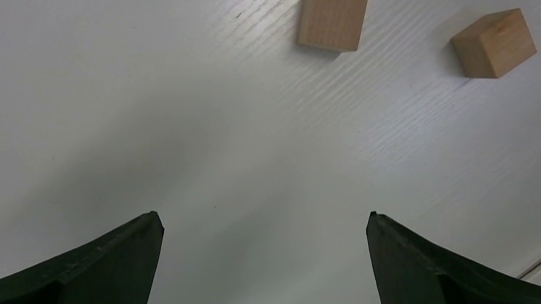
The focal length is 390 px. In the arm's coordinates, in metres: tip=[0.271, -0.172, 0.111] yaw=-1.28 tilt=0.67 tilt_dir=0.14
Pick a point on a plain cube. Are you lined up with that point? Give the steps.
Plain cube: pixel (496, 43)
Going straight down, the gripper lands at: (248, 168)
Error right in the picture ≈ 0.145 m
Error up in the picture ≈ 0.076 m
Picture right, in the arm's axes = (cos(yaw), sin(yaw)) = (cos(-1.28), sin(-1.28)) = (0.287, -0.958)
Picture up, in the arm's axes = (-sin(yaw), cos(yaw)) = (0.958, 0.287)
Move = error right * picture right + error up * picture up = 0.145 * (0.287, -0.958) + 0.076 * (0.958, 0.287) = (0.114, -0.117) m
Target = tip + move = (0.271, -0.172) + (0.114, -0.117) = (0.385, -0.289) m
Length of the move = sqrt(0.114^2 + (-0.117)^2) = 0.163 m
Lined up (within 0.02 m)? 0.163 >= 0.02, so no
